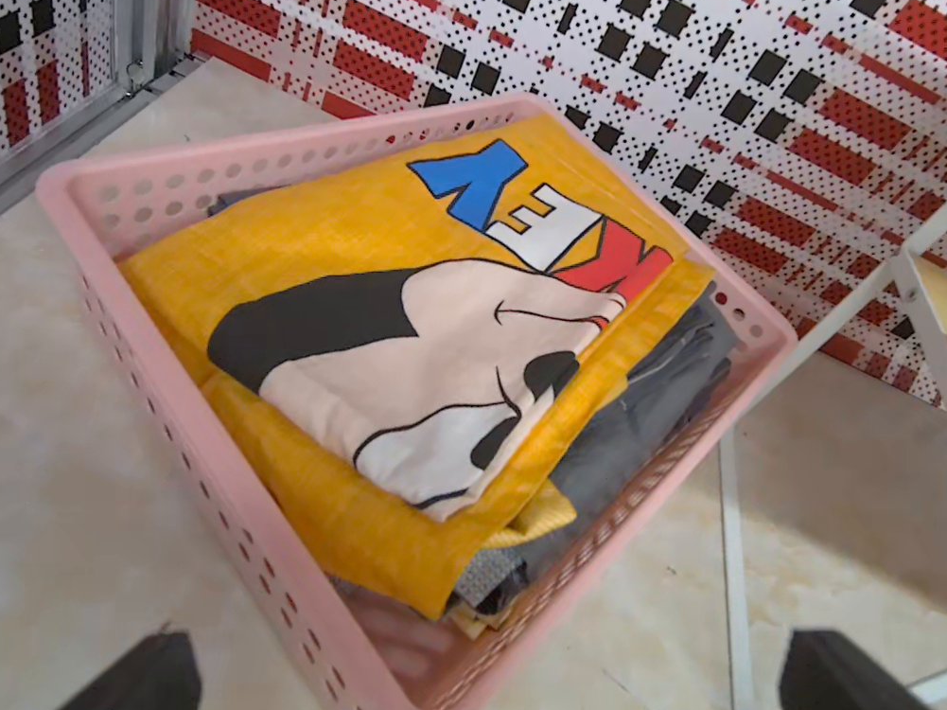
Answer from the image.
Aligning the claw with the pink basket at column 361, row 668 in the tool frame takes 37 millimetres left and 85 millimetres down.
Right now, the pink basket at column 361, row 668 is 111 millimetres from the gripper tips.
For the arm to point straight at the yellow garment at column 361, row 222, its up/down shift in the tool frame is 23 millimetres down.
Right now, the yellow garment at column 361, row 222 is 252 millimetres from the gripper tips.
